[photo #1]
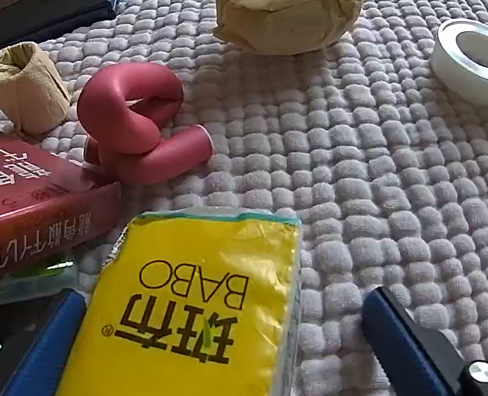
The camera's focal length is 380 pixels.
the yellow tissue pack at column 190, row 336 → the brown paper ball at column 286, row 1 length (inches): 5
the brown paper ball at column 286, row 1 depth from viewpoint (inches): 6
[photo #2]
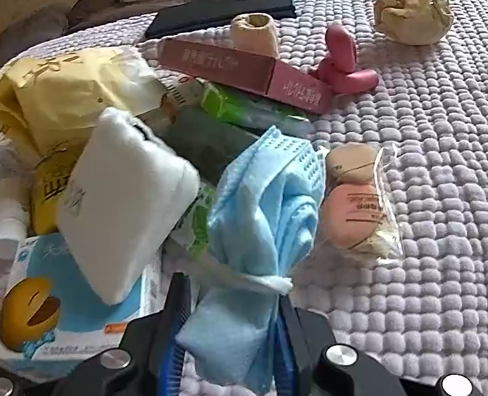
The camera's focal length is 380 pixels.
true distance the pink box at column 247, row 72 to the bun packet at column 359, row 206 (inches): 4
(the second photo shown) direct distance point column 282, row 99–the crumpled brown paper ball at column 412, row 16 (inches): 6
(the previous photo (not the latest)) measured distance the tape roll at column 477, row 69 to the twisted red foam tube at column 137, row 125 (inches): 6
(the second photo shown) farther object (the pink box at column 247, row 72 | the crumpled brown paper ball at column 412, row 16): crumpled brown paper ball
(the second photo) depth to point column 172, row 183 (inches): 6
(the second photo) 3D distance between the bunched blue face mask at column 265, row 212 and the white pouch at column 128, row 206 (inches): 3
